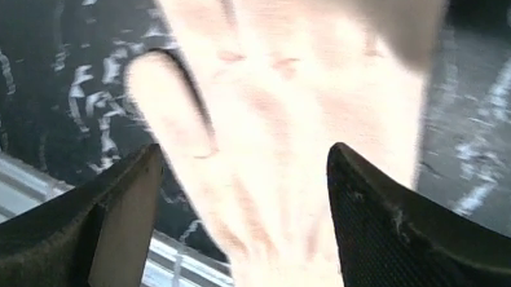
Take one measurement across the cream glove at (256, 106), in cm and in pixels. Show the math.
Real size ≈ 13.5 cm
Opposite edges: (127, 84), (419, 134)
Apparent size = √((419 − 127)² + (134 − 84)²) = 296 px
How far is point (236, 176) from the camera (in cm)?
24.3
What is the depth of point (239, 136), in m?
0.23
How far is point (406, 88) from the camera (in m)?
0.19
